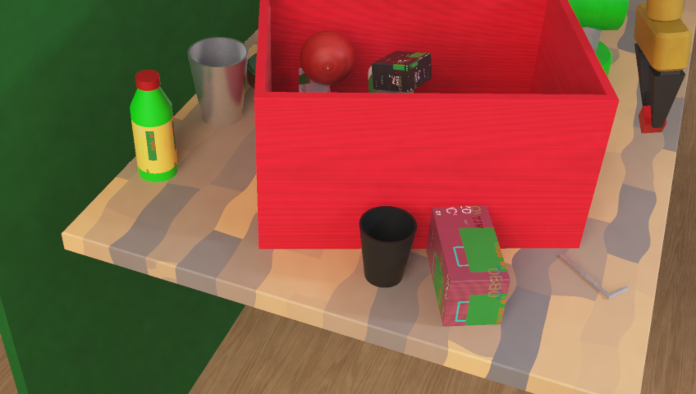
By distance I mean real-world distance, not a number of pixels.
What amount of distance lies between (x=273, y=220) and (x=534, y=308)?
323 mm

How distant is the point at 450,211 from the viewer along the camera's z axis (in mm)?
1064

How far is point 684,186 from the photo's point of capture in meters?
2.648

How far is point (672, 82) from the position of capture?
1.060 m

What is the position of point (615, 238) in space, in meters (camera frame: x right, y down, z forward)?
(0.341, 0.053, 1.148)

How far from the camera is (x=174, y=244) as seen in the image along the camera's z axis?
43.56 inches

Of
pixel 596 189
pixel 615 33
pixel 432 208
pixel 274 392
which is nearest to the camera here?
pixel 432 208

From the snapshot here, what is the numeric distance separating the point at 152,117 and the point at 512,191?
0.456 meters

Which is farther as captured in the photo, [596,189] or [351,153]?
[596,189]

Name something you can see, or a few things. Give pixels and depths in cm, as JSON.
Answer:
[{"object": "cup", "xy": [219, 81], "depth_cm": 124.5}]

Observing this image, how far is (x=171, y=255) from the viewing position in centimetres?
109.0

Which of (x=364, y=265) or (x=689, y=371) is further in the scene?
(x=689, y=371)

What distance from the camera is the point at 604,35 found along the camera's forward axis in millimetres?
1565

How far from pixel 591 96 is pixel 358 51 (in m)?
0.384

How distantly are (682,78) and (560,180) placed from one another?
0.610 feet

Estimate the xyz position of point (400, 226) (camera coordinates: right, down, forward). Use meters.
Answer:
(0.061, 0.034, 1.061)

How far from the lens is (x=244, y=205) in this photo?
3.835ft

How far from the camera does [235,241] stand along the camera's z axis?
1114mm
